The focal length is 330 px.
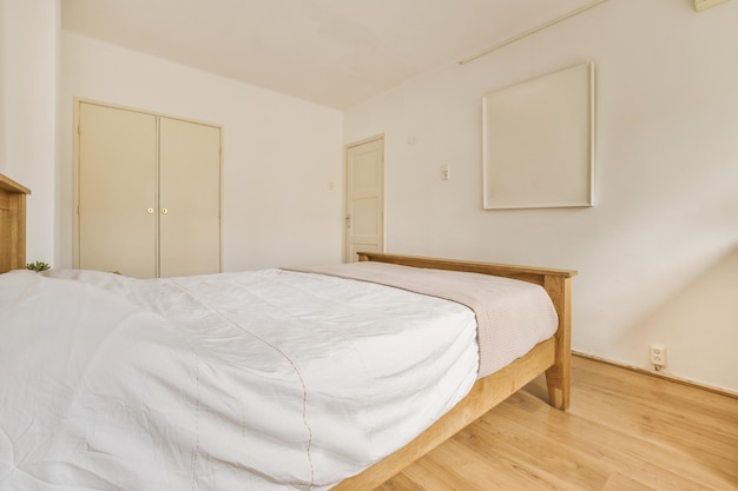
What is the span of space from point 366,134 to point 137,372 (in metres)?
3.91

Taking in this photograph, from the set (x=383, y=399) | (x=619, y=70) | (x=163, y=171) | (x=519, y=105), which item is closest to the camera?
(x=383, y=399)

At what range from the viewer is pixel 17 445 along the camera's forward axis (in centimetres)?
51

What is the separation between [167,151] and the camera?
3207mm

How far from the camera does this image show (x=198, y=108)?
3375mm

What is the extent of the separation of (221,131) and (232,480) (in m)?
3.54

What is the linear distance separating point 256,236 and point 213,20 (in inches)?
80.0

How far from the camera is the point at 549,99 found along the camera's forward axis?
2.51m

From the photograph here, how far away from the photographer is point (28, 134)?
2.04 meters

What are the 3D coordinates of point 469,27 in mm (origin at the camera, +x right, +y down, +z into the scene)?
(802, -1736, 2666)

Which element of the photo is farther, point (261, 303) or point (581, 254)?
point (581, 254)

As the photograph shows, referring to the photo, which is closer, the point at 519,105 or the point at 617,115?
the point at 617,115

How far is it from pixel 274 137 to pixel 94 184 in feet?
5.81

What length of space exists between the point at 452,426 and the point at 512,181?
7.13 feet

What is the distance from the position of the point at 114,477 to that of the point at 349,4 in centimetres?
281

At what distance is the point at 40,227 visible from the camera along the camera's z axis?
2.09 m

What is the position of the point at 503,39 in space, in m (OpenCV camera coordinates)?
(1.12, -1.72, 2.79)

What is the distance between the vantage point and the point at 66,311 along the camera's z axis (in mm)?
703

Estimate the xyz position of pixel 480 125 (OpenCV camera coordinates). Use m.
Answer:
(1.00, -1.07, 2.99)

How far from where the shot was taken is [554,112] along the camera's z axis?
8.16 feet

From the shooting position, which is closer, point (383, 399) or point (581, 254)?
point (383, 399)

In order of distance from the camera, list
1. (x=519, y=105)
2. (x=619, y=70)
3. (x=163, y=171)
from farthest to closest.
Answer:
(x=163, y=171) → (x=519, y=105) → (x=619, y=70)

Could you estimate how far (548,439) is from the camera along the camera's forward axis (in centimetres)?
143
